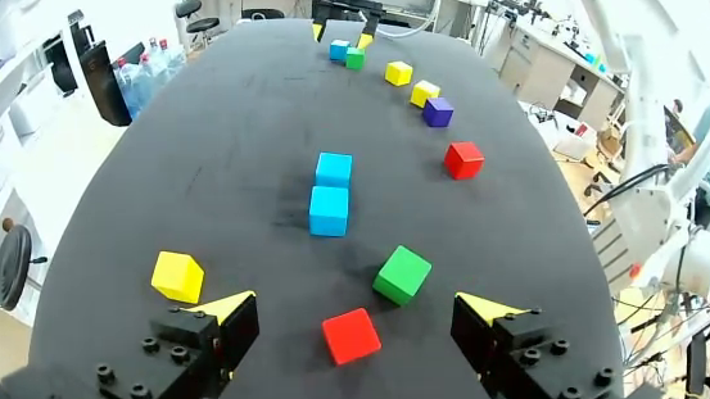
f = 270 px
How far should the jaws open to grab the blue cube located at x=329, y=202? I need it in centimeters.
2.9 centimeters
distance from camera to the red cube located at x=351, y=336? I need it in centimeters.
15.3 centimeters
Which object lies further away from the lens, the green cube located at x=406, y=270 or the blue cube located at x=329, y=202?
the blue cube
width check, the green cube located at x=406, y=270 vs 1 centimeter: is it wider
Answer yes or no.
yes
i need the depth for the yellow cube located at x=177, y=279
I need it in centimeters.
16.0 centimeters
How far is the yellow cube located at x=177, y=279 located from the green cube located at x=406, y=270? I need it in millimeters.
168 millimeters
